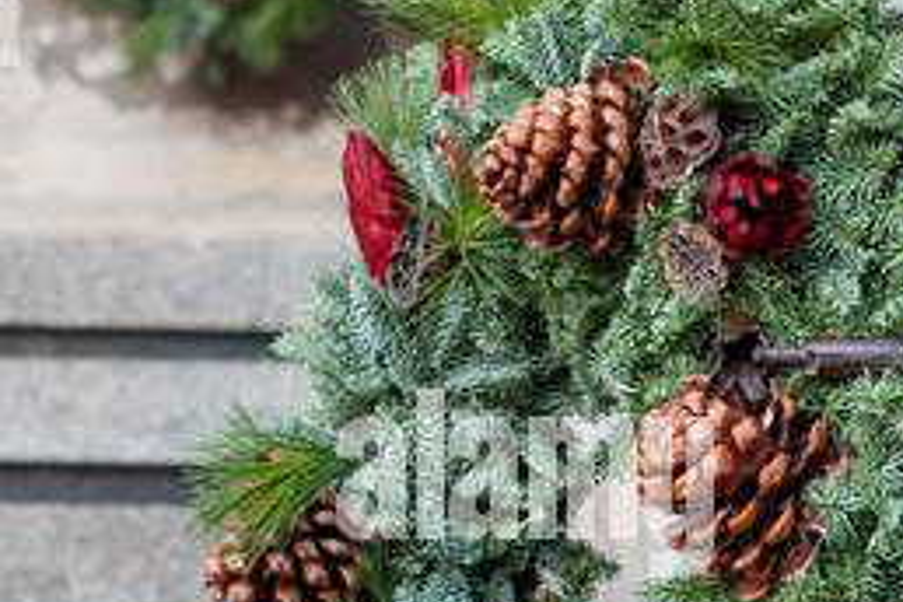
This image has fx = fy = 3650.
[INFO] depth of the large pine cone at (736, 481): 1.54 metres
[INFO] viewer distance to the spot at (229, 568): 1.69 metres
[INFO] lens-to-spot at (579, 505) distance: 1.73 metres
[INFO] the large pine cone at (736, 481) → the spot at (834, 316) length: 0.09 metres
[INFO] the spot at (834, 316) z distance from camera: 1.57 metres
